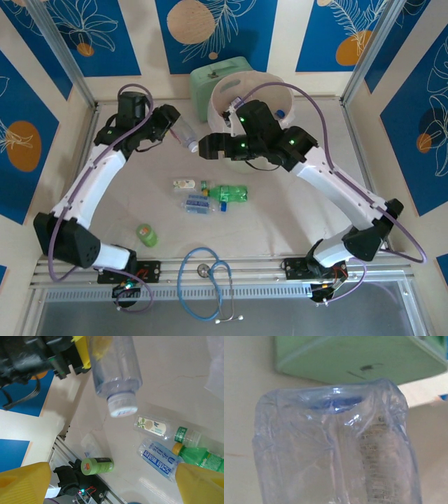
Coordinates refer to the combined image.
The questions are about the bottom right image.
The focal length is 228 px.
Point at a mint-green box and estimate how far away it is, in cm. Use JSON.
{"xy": [361, 348], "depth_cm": 30.8}
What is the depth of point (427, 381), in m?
0.592
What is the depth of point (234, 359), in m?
0.340
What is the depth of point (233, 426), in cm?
33.1
